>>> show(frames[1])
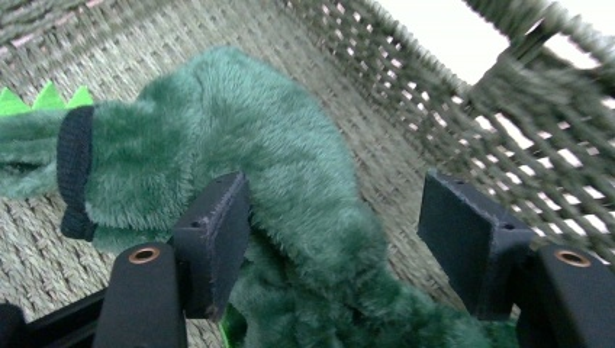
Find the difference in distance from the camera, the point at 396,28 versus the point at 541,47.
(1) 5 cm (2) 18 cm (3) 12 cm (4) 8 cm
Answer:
(1)
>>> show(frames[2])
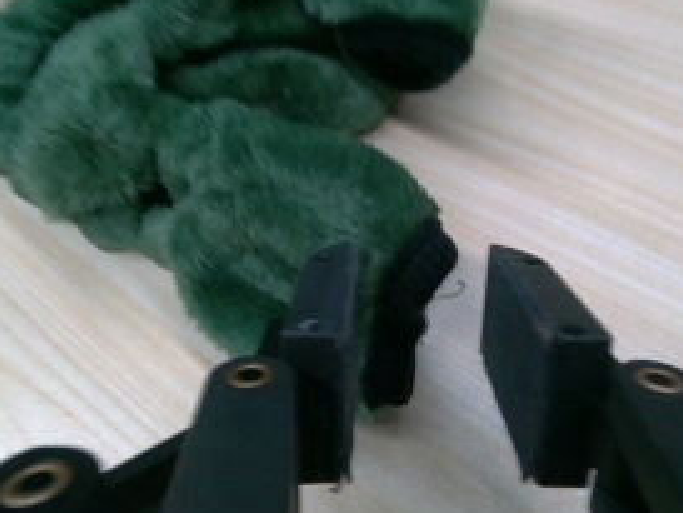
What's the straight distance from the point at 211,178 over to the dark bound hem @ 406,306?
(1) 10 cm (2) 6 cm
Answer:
(2)
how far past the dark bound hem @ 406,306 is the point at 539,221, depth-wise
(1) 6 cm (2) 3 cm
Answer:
(1)
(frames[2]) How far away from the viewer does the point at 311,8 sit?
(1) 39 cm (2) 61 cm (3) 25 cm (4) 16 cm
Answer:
(4)
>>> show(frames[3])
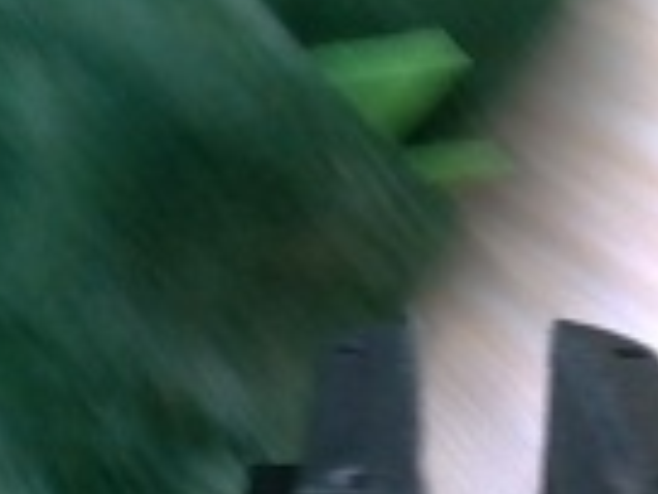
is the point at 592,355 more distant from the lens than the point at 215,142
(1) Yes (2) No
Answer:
(2)
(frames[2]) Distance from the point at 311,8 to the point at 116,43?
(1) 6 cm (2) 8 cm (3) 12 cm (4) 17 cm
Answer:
(1)
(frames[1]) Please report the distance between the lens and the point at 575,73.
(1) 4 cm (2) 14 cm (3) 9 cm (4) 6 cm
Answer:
(3)
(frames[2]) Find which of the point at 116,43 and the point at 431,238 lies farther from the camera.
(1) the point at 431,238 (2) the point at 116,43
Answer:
(2)
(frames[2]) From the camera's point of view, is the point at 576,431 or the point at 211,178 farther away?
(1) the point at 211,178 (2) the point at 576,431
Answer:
(1)
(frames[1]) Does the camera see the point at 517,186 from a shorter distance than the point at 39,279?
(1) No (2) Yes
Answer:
(2)
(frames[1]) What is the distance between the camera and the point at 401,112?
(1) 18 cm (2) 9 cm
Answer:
(1)
